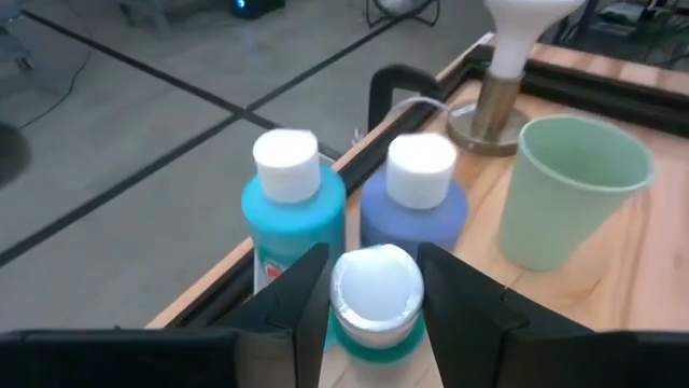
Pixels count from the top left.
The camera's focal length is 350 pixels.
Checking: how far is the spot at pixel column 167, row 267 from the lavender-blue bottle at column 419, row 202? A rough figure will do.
139 cm
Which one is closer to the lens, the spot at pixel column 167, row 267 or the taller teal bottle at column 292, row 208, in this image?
The taller teal bottle at column 292, row 208
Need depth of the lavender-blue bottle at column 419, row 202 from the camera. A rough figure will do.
15 cm
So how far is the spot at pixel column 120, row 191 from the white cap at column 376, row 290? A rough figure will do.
185 cm
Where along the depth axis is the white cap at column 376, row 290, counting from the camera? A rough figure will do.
10 cm
